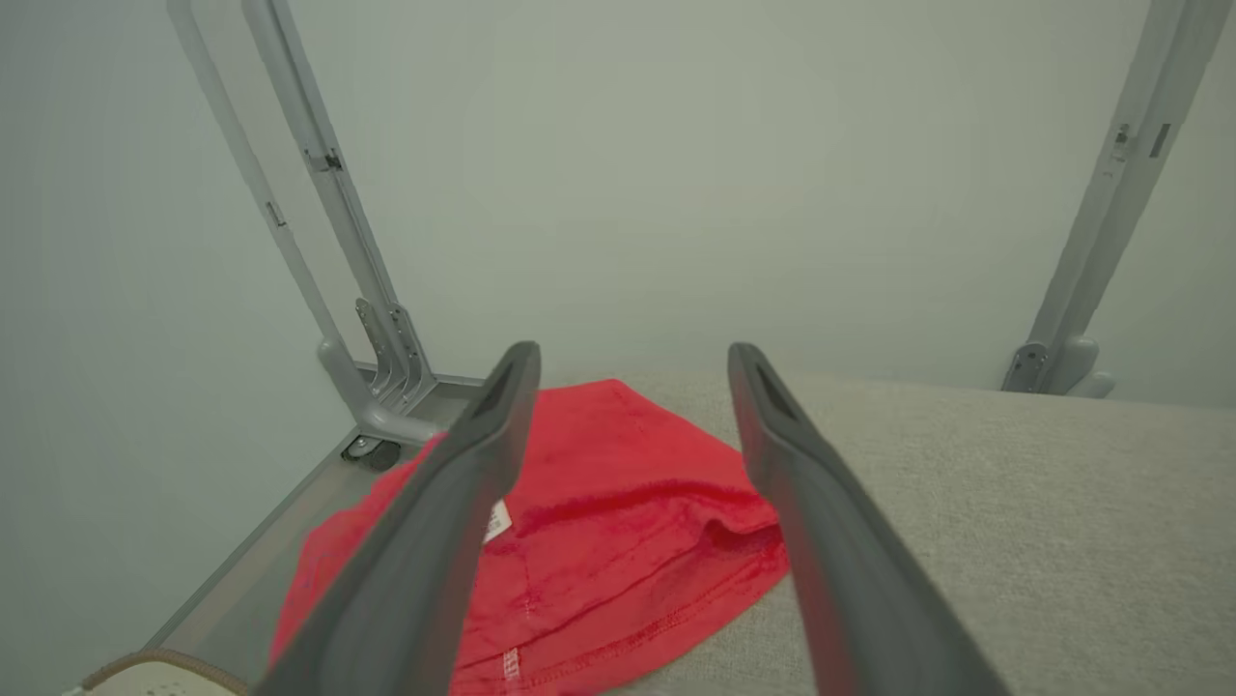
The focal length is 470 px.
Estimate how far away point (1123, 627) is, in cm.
20.1
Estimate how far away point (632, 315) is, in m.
0.732
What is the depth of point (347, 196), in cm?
74.2
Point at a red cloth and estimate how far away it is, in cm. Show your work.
Position in the image: (637, 554)
Edges: (510, 527), (741, 612)
Apparent span = √((741 - 510)² + (612 - 527)²) = 246 px
Actual span ≈ 12.4 cm
Distance = focal length · actual span / apparent span = 470 · 12.4 / 246 = 23.7 cm
